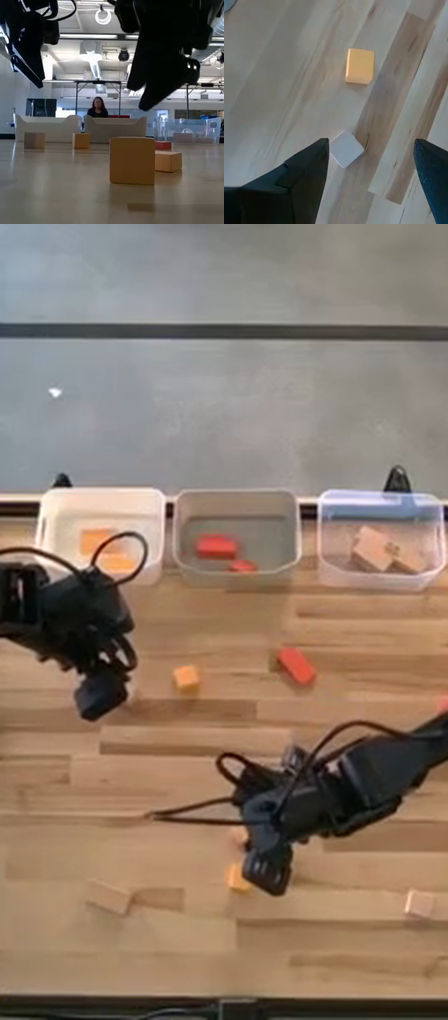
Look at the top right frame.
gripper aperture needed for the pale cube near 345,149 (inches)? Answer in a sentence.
For the pale cube near 345,149, the width is 1.1 inches.

